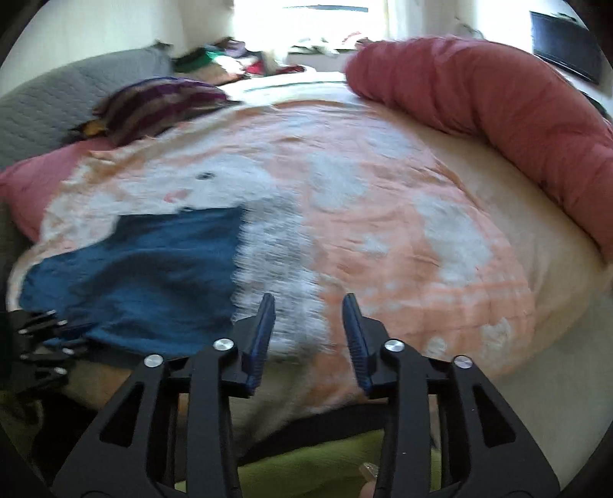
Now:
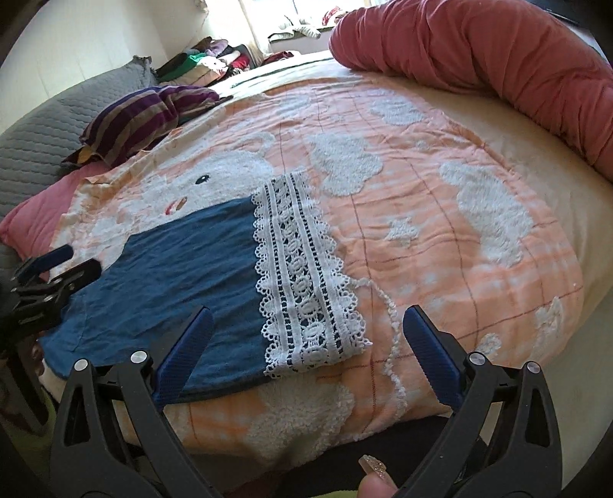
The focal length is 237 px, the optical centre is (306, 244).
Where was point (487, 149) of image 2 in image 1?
[464, 190]
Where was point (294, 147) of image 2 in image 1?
[292, 162]
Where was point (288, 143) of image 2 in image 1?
[288, 157]
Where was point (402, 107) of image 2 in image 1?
[397, 141]
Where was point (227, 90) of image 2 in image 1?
[239, 95]
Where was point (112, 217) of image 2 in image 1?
[111, 193]
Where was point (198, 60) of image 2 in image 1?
[214, 58]
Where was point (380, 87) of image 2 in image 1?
[381, 119]
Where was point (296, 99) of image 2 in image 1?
[303, 117]
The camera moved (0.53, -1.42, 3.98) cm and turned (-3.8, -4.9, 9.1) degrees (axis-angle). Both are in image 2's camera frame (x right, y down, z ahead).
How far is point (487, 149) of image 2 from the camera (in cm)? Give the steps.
In image 1: (464, 190)
Lens distortion: too large to triangulate
Depth ≈ 23.7 cm
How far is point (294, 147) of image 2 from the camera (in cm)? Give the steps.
In image 1: (292, 162)
Lens distortion: too large to triangulate
Depth ≈ 36.5 cm
